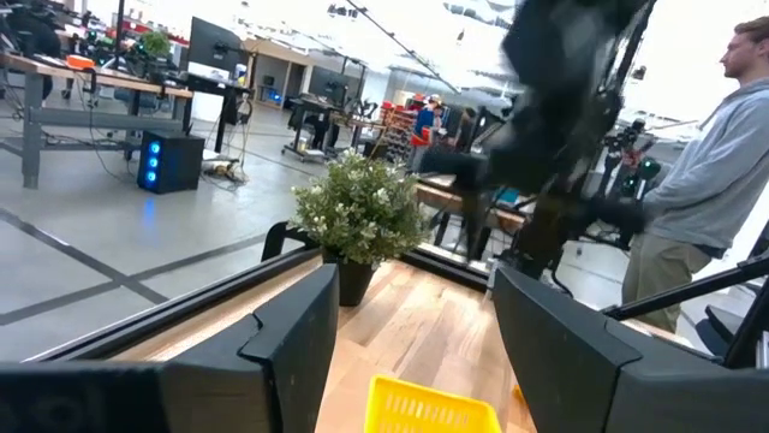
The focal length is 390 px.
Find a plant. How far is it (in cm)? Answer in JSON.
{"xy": [358, 217], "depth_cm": 49.8}
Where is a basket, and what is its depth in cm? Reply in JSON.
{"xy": [410, 408], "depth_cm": 34.3}
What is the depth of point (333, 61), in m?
4.897
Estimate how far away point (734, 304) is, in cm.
207.2
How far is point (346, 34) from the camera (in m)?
4.794
